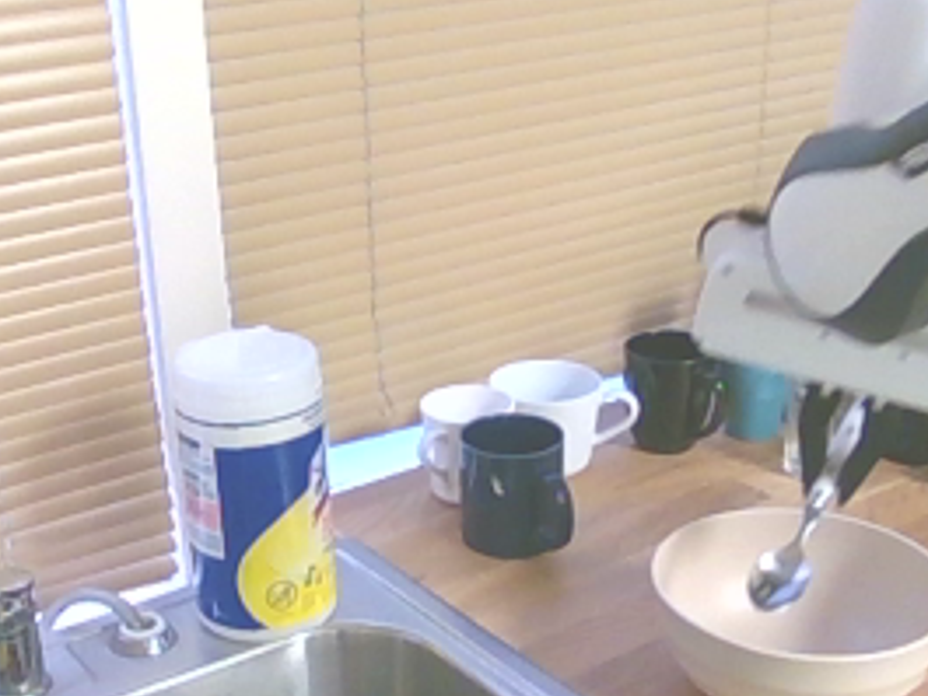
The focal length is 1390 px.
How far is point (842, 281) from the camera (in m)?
0.61
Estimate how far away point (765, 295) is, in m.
0.81
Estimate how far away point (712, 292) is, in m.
0.83
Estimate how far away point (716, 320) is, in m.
0.84
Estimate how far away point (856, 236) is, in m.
0.59
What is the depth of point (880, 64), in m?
0.67
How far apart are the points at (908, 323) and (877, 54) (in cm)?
15.1
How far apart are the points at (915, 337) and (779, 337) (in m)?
0.08
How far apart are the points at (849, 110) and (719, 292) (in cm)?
15.0
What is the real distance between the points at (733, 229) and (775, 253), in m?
0.18
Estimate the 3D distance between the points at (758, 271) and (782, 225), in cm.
17.6
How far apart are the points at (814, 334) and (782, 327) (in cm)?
1.8
